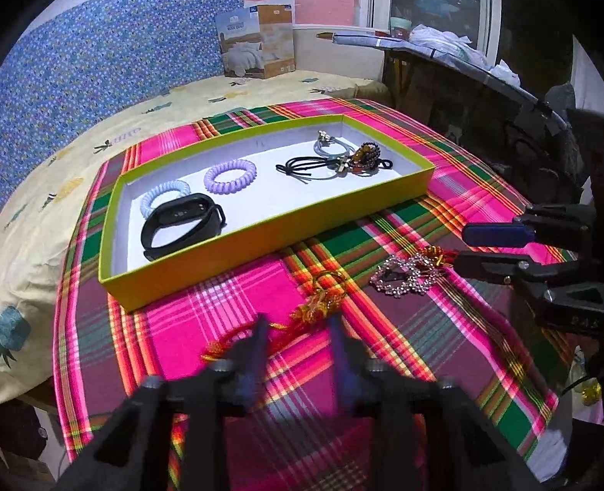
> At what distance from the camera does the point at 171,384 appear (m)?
0.066
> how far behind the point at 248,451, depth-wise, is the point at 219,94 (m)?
0.806
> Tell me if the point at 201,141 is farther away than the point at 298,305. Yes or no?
yes
